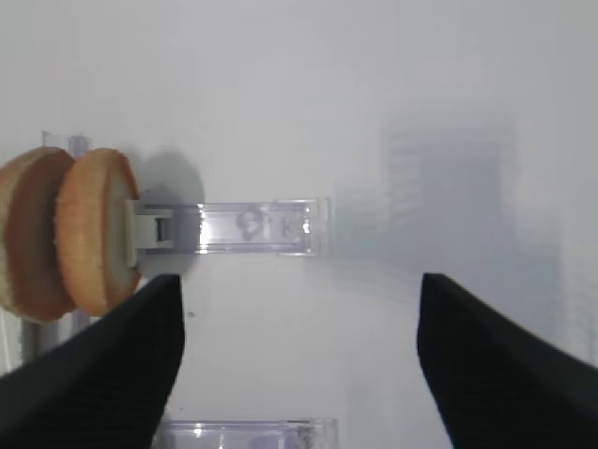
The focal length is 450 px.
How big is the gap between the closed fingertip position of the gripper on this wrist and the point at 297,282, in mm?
187

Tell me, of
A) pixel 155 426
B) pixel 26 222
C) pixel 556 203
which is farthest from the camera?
pixel 556 203

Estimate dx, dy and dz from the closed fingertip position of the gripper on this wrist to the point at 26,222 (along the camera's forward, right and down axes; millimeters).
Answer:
(98, -131, -19)

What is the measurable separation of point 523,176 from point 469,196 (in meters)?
0.037

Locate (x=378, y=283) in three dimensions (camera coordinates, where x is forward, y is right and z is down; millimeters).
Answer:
(306, 52, 49)

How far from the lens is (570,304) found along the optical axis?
11.89 inches

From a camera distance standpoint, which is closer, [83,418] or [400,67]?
[83,418]

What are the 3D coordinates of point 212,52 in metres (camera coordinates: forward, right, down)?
(0.308, -0.060, -0.106)

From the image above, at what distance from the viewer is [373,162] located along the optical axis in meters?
0.305

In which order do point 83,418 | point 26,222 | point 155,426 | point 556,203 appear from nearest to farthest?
point 83,418 < point 155,426 < point 26,222 < point 556,203

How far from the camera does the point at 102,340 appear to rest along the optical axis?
8.5cm

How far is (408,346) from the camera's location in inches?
12.06

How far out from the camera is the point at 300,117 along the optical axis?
1.006ft

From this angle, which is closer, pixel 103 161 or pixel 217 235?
pixel 103 161

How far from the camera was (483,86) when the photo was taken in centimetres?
30.2

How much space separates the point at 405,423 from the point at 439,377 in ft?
0.751

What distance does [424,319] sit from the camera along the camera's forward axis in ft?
0.381

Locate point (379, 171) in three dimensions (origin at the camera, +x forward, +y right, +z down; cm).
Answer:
(30.5, 5.2, -2.6)

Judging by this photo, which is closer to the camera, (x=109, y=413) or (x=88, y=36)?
(x=109, y=413)

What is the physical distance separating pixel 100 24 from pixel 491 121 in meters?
0.269

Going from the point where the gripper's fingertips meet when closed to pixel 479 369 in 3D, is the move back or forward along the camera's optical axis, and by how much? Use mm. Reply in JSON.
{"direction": "back", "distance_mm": 36}

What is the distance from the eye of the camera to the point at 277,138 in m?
0.307

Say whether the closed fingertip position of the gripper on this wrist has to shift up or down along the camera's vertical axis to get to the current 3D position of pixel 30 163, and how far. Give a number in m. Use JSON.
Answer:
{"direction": "up", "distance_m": 0.048}

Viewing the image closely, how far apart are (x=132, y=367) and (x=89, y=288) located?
5.97 inches

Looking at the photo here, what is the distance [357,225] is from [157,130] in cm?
15.0

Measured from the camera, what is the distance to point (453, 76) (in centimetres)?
30.3

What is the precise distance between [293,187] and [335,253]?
0.053m
